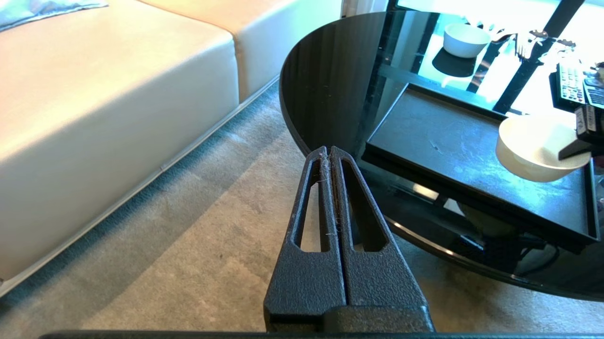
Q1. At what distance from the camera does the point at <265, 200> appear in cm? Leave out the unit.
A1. 102.1

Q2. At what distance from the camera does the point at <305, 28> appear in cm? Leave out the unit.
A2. 131.6

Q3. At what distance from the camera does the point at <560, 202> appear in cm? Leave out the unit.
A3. 48.2

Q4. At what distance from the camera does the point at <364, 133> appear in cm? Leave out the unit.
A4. 57.8

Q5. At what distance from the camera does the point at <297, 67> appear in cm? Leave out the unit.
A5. 73.0

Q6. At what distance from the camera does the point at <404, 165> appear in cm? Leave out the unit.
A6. 51.8

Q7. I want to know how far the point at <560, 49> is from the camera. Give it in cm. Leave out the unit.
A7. 87.7

